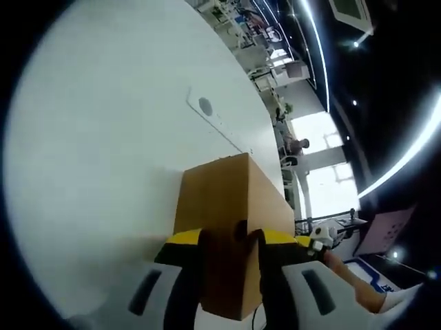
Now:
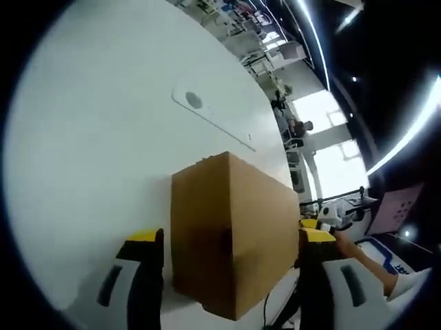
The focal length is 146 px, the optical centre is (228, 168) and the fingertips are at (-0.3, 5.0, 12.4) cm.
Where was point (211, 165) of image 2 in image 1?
[230, 163]
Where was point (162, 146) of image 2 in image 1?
[174, 145]
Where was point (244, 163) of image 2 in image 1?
[257, 167]
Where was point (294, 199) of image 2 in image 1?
[290, 212]
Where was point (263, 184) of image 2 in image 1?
[269, 191]
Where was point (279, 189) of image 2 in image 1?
[280, 199]
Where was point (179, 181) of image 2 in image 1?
[192, 178]
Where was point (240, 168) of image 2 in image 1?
[255, 170]
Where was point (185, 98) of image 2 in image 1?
[198, 104]
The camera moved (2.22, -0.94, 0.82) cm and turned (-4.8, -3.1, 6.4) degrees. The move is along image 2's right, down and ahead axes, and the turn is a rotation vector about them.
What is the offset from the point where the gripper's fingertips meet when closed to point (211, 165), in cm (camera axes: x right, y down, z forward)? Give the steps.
In image 1: (230, 163)
Lens distortion: small
Corrected for the turn = (230, 163) rotated by (4.8, 3.1, -6.4) degrees = (237, 150)
Disparity in x = 237 − 211 = 26 px
Pixels from centre = 237 − 228 = 9 px
Depth = (focal length × move right − pixels from centre × move ahead) / disparity = (146 × 2.22 − 9 × 0.82) / 26 = (324.12 − 7.38) / 26 = 316.74 / 26 = 12.2 cm
Right of the camera = (x − centre x) × depth / focal length = (211 − 228) × 12.2 / 146 = -1.4 cm
Down from the camera = (y − centre y) × depth / focal length = (165 − 168) × 12.2 / 146 = -0.3 cm
Offset = (right, down, depth) − fingertips = (-1.4, -0.3, 12.2) − (-0.3, 5.0, 12.4) = (-1.1, -5.3, -0.2) cm
Is that point where the fingertips would close? no
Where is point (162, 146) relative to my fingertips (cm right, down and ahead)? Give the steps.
In image 1: (174, 145)
Lens distortion: too large to triangulate
Depth ≈ 18.4 cm
Right of the camera ≈ -9.0 cm
Down from the camera ≈ -3.0 cm
Offset = (right, down, depth) − fingertips = (-9.0, -3.0, 18.4) − (-0.3, 5.0, 12.4) = (-8.7, -8.0, 6.0) cm
Is that point where the fingertips would close? no
